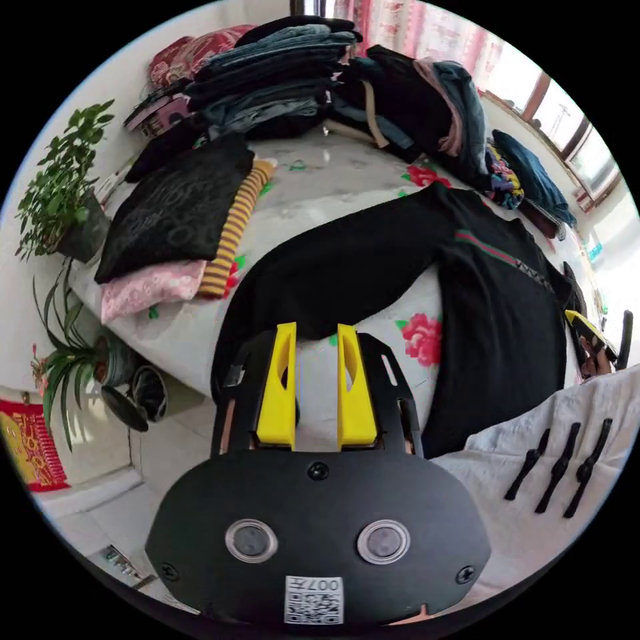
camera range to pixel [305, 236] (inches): 11.2
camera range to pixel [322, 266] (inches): 10.6
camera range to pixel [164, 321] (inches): 10.0
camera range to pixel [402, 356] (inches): 10.0
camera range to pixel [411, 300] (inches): 10.8
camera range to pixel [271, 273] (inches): 10.5
